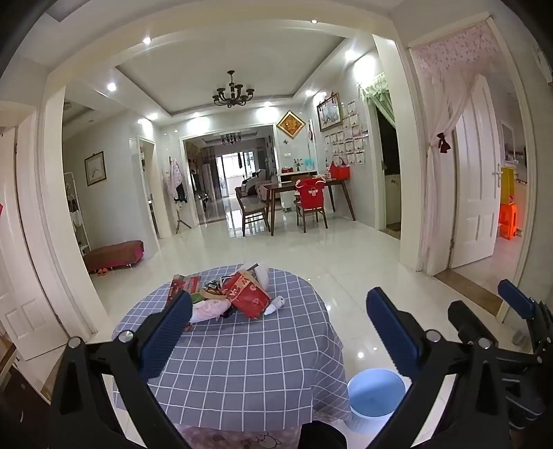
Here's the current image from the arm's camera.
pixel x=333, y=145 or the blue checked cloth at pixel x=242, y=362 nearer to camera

The blue checked cloth at pixel x=242, y=362, it seems.

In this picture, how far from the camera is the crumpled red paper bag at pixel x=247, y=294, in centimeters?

Close to 41.7 centimeters.

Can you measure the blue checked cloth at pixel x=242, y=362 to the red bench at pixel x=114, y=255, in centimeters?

I'd say 328.2 centimeters.

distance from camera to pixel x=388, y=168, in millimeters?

About 2592 millimeters.

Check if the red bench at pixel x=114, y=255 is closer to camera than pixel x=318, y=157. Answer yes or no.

Yes

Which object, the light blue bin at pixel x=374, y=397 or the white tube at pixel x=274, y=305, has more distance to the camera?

My answer is the light blue bin.

